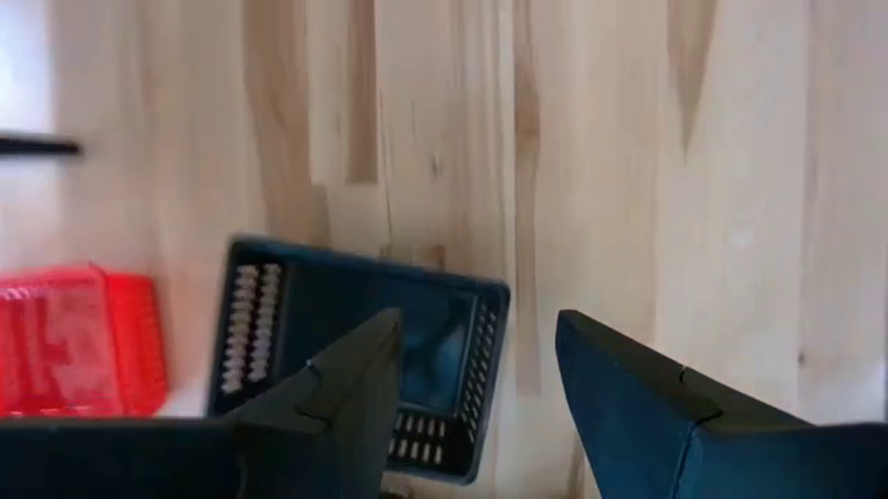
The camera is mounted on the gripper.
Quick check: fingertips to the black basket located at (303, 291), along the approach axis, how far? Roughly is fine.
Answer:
Looks like 7 inches.
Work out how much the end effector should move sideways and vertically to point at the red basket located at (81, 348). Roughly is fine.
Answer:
Needs 10 inches to the left and 4 inches down to point at the red basket located at (81, 348).
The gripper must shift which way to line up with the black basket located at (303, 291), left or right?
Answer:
Left, judging by the image.
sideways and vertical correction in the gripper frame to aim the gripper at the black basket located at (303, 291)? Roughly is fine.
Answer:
The sideways and vertical offset from the gripper's axis to the black basket located at (303, 291) is 4 inches to the left and 3 inches down.
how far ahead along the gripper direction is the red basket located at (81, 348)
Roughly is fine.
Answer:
Something like 7 inches.
